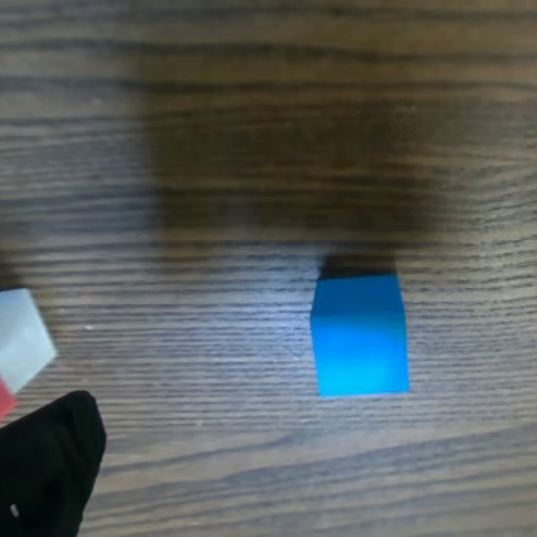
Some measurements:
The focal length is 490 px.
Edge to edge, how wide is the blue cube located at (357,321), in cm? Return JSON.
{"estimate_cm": 2.5}

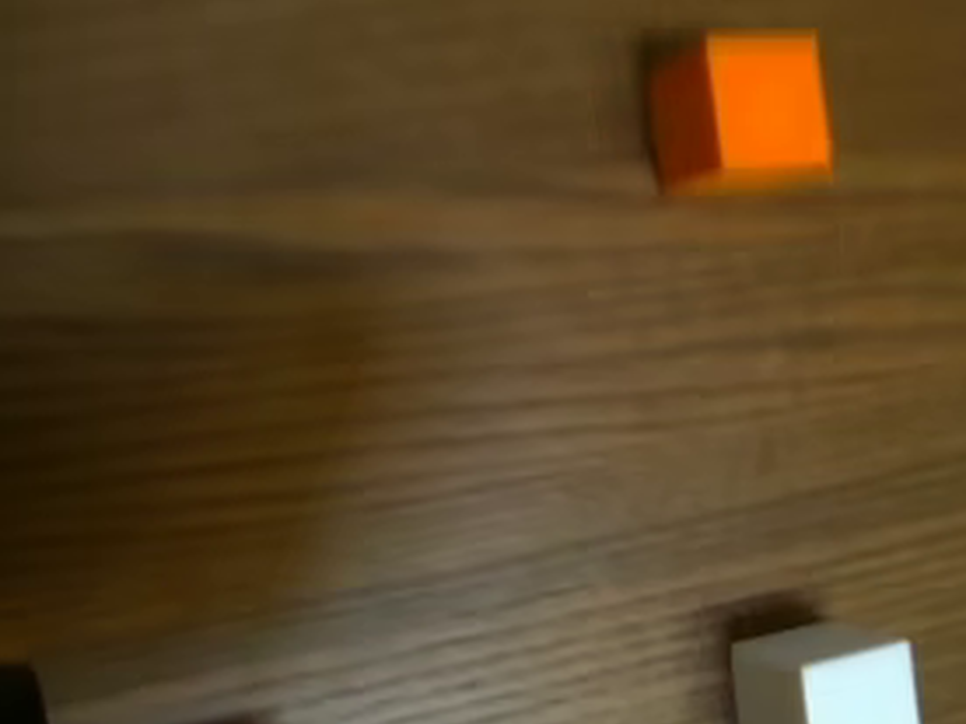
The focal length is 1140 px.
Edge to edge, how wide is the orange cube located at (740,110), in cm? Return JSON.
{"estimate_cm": 3.4}

